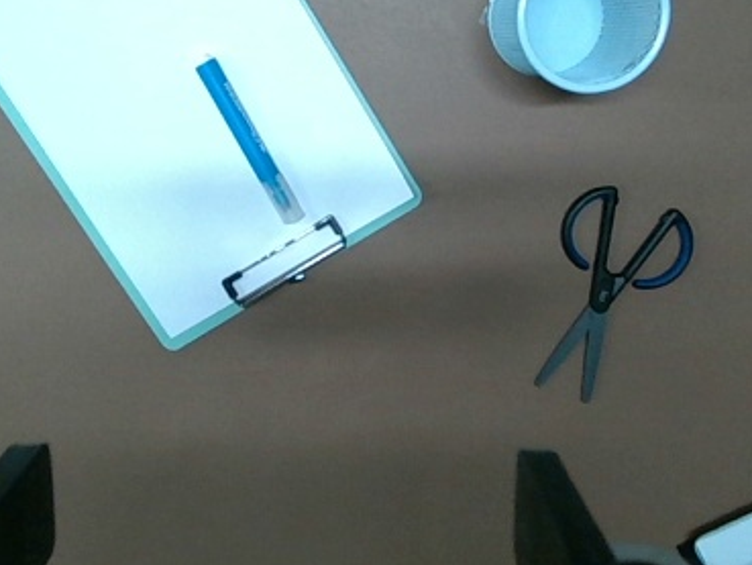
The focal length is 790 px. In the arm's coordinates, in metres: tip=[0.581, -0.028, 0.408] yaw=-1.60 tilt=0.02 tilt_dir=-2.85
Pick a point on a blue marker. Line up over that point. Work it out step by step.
Blue marker: pixel (227, 103)
Spot straight below the gripper: (319, 192)
Error right in the picture: about -0.063 m
Error up in the picture: about 0.064 m
Picture right, in the arm's axes = (cos(yaw), sin(yaw)) = (cos(-1.60), sin(-1.60)) = (-0.029, -1.000)
Picture up, in the arm's axes = (-sin(yaw), cos(yaw)) = (1.000, -0.029)
Move = error right * picture right + error up * picture up = -0.063 * (-0.029, -1.000) + 0.064 * (1.000, -0.029) = (0.066, 0.061) m
Target = tip + move = (0.581, -0.028) + (0.066, 0.061) = (0.647, 0.033) m
Length of the move = sqrt(0.066^2 + 0.061^2) = 0.090 m
Already lined up (within 0.02 m)? 0.090 >= 0.02, so no
